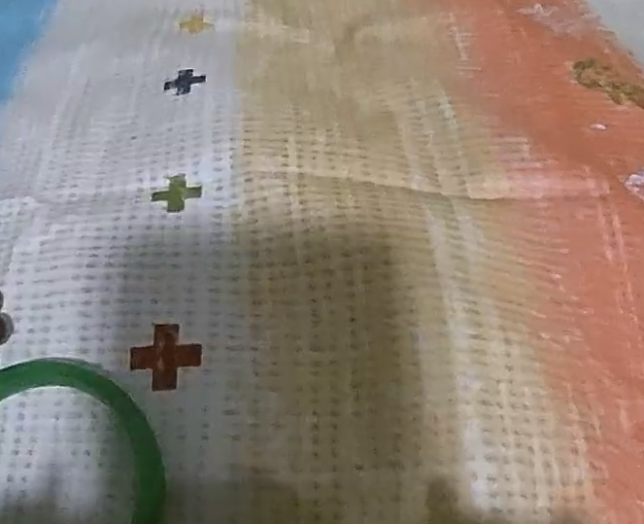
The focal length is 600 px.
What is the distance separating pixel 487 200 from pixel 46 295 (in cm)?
14.6

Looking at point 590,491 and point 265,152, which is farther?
point 265,152

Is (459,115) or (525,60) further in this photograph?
(525,60)

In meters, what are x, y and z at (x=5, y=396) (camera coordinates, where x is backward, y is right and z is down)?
(-0.149, -0.089, 0.035)

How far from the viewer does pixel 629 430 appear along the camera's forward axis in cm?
15.4

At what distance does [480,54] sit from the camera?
0.840ft

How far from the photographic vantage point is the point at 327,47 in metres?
0.253

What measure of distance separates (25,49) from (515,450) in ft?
0.890

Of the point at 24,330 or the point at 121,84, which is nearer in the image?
the point at 24,330

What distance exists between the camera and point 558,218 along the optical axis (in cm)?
19.7

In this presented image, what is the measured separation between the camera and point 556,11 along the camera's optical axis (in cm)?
29.7

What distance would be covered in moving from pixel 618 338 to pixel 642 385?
0.016 m

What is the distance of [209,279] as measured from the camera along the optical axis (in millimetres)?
173

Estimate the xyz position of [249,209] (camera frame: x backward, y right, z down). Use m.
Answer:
(-0.189, -0.023, -0.017)

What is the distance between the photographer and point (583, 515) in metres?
0.138

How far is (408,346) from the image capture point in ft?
0.535

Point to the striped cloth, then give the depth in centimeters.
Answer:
[344, 155], 20.6 centimeters

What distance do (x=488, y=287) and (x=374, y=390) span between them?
5.0 cm
